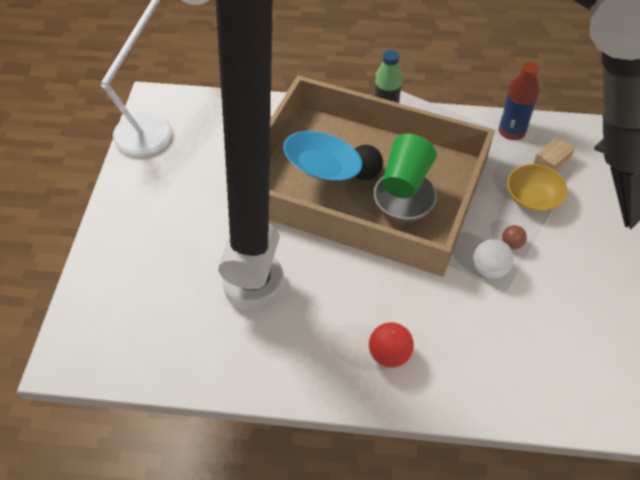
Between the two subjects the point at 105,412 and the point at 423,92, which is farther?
the point at 423,92

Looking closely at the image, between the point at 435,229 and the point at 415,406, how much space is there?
1.118 feet

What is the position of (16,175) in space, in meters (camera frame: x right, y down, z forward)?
(-1.001, -0.213, 2.393)

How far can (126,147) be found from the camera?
4.609 ft

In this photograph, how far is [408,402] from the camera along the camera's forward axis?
3.648ft

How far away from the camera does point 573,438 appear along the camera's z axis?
1077mm

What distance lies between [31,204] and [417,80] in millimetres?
1403

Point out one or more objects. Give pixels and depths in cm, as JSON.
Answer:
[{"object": "plate", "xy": [322, 155], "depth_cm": 132.7}, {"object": "ball", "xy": [493, 258], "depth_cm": 119.6}]

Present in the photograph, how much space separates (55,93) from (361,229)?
1.804 m

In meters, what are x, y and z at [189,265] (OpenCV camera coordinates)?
(-0.227, 0.044, 1.263)

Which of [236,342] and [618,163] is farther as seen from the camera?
[236,342]

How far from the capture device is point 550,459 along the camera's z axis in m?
1.825

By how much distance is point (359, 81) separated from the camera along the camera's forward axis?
8.700 feet

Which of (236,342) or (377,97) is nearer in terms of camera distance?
(236,342)

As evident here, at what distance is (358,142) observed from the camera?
1.429 meters

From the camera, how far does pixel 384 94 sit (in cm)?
139.1

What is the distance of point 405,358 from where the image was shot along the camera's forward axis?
43.70 inches

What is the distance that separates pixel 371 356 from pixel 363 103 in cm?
51.9
